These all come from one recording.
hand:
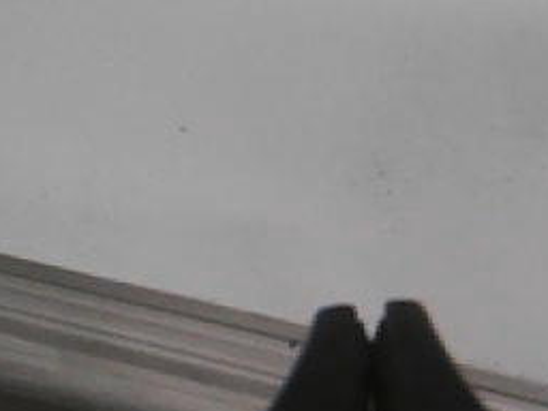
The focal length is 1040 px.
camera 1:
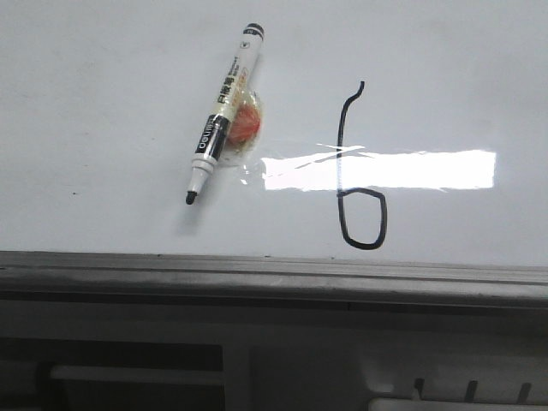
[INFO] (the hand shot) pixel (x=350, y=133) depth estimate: 7.3 in
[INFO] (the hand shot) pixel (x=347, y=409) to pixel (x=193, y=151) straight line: 4.2 in
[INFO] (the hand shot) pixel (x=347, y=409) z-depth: 3.6 in
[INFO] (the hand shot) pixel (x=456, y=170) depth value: 7.1 in
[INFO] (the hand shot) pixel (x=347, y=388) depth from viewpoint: 3.7 in
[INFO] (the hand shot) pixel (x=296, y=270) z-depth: 7.2 in
